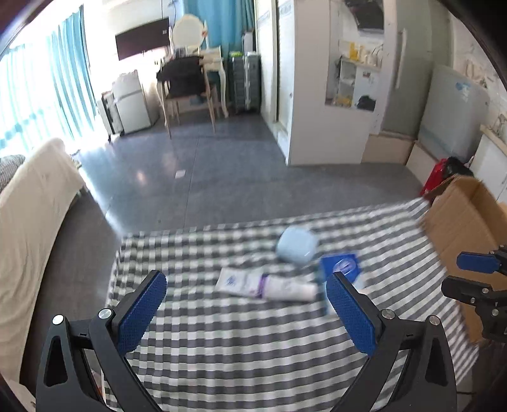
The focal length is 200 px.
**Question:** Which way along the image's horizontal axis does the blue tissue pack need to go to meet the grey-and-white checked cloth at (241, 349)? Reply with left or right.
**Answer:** Left

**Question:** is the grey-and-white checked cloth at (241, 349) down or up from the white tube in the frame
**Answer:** Down

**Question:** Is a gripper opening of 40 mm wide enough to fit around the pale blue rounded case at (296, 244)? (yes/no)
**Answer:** No

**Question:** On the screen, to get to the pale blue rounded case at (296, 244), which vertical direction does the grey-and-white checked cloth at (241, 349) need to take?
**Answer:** Up

